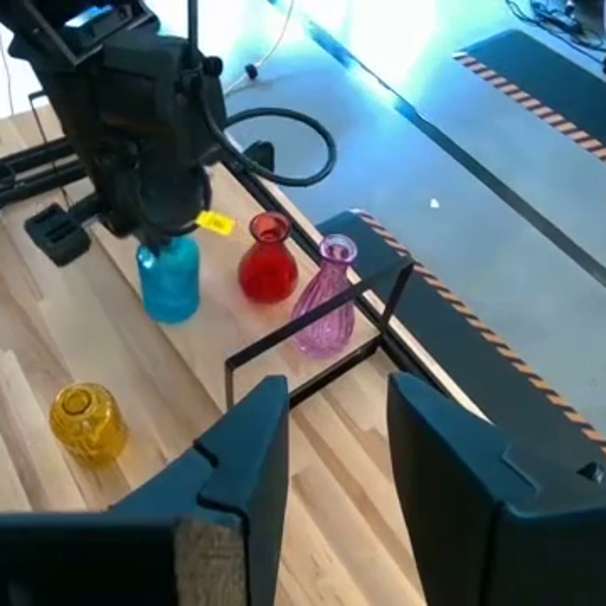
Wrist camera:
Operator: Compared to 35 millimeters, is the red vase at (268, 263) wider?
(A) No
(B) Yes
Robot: (B)
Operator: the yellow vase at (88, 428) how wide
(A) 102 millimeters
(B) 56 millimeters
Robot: (B)
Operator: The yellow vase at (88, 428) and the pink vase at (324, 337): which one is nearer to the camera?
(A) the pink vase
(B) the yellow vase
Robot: (B)
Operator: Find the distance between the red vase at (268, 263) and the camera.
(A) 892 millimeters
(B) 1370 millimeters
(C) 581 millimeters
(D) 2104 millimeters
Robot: (C)
